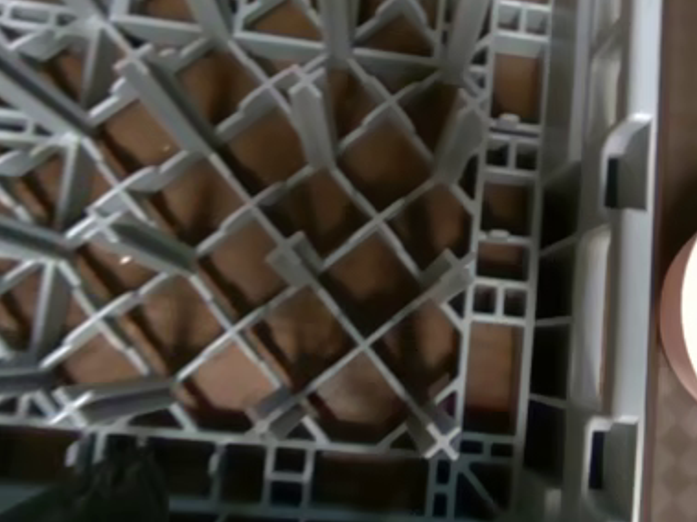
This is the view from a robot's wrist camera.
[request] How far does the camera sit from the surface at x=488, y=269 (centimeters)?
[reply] I'd estimate 26.5 centimeters.
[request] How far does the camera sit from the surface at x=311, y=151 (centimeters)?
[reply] Somewhere near 24.8 centimeters.
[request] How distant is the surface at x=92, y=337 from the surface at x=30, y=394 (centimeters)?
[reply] I get 3.1 centimeters.
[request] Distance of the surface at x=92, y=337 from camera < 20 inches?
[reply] Yes.
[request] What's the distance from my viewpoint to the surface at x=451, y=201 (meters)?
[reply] Maybe 0.272 meters.
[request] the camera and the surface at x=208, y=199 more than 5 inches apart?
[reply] Yes.
